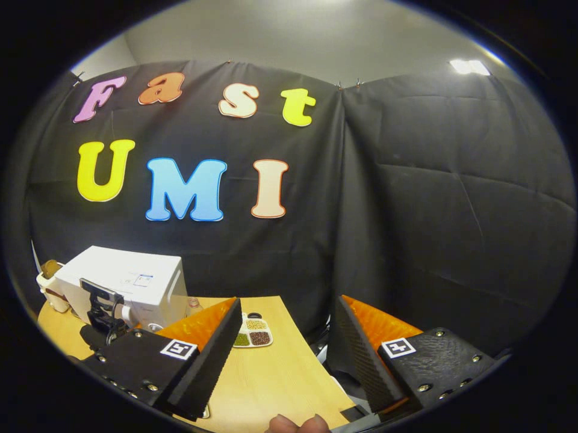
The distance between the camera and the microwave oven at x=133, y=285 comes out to 34.6 centimeters.
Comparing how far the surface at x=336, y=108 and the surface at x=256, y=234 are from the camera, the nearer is the surface at x=256, y=234.
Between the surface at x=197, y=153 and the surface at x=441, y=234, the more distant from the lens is the surface at x=197, y=153.
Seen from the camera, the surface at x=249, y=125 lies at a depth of 76.2 centimeters.
